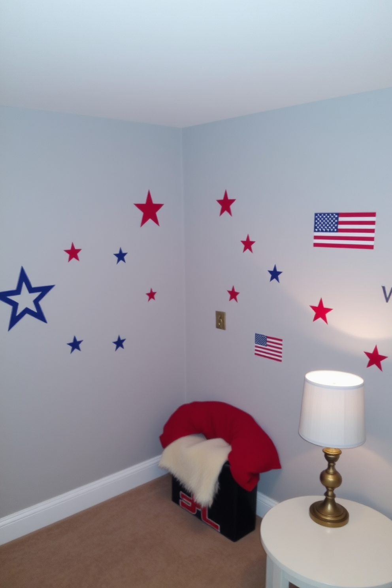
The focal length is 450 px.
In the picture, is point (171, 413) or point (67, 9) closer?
point (67, 9)

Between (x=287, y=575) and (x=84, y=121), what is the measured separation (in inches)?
95.6

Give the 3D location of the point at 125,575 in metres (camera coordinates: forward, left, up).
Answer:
(2.31, 0.36, -1.44)

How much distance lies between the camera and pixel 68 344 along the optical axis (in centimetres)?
265

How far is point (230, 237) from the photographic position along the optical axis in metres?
2.73

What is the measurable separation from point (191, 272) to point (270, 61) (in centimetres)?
163

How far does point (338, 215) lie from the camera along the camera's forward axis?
7.17 ft

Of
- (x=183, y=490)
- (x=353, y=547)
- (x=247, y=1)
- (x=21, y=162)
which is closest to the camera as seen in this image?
(x=247, y=1)

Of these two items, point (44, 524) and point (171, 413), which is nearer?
point (44, 524)

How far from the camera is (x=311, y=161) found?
2.26 metres

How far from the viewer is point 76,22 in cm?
127

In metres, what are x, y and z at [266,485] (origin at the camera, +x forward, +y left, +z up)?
(2.74, -0.43, -1.16)

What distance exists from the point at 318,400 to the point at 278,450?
2.81ft

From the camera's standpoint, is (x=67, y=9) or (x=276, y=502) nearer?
(x=67, y=9)

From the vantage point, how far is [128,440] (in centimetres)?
302

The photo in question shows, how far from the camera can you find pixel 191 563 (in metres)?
2.38

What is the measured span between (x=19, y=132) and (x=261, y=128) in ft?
4.16

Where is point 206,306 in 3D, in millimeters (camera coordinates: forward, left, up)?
(2977, -69, -85)

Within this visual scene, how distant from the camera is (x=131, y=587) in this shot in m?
2.24

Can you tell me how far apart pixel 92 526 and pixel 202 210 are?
2033 millimetres

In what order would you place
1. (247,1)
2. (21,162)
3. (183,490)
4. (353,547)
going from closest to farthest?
1. (247,1)
2. (353,547)
3. (21,162)
4. (183,490)

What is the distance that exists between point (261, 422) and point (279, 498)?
448 millimetres

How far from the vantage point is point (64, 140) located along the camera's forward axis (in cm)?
247
